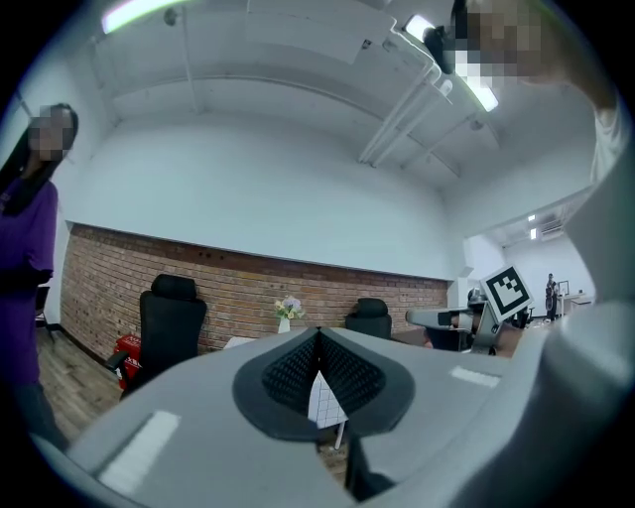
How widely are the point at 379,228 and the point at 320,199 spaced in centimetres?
69.4

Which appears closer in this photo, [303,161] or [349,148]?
[303,161]

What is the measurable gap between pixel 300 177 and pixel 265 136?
67.0cm

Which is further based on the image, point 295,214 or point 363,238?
point 363,238

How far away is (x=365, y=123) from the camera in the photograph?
147.4 centimetres

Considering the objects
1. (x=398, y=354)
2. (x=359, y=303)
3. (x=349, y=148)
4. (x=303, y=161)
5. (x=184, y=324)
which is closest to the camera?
(x=398, y=354)

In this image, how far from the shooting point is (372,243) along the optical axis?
1.44 meters

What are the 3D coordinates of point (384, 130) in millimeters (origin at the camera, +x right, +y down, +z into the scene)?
(703, -1292, 1234)

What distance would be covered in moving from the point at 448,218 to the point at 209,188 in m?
3.46

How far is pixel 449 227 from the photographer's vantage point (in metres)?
2.12

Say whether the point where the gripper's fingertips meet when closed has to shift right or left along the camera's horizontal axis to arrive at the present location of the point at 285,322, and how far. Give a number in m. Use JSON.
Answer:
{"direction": "left", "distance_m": 0.244}

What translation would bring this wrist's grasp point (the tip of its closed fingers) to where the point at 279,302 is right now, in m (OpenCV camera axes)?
(-0.286, 0.304, 0.938)

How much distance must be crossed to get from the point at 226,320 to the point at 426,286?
7.643 ft

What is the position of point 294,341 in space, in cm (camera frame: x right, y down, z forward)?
(-1.5, 5.6, 8.6)

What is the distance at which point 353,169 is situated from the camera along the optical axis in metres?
1.63

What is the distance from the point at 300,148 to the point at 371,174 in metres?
0.93

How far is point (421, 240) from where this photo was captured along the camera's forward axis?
5.709 ft

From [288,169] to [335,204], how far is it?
0.59m

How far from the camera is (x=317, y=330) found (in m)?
0.10

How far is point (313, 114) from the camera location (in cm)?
142.9

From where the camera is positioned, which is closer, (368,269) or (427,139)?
(368,269)

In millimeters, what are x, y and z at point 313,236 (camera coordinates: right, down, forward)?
(-37, -141, 1254)

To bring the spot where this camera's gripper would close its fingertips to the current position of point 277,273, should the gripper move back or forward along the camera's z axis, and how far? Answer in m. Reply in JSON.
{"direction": "forward", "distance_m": 1.111}

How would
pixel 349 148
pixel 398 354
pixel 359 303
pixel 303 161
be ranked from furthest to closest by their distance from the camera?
1. pixel 349 148
2. pixel 303 161
3. pixel 359 303
4. pixel 398 354

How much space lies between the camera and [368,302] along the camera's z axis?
4.236ft

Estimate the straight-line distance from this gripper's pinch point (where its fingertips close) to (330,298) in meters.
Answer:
1.26

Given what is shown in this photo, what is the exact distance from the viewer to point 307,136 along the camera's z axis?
1530 mm
